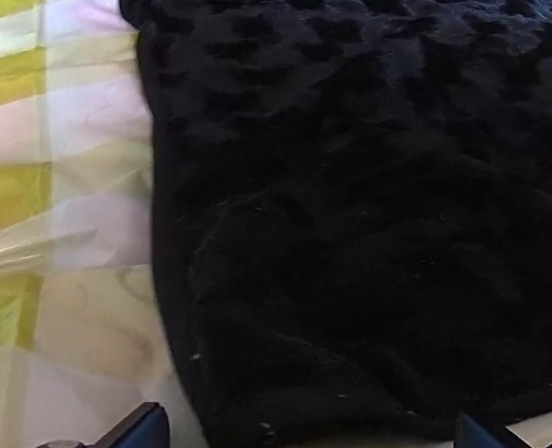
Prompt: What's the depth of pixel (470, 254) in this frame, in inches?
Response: 8 inches from the camera.

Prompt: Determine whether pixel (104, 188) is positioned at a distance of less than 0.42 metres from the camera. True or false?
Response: true

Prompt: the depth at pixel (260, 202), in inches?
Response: About 9 inches from the camera.

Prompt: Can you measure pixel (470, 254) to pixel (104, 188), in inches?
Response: About 6 inches.

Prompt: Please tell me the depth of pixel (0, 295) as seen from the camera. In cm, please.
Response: Maybe 19 centimetres.

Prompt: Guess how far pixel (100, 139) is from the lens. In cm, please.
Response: Approximately 28 centimetres.

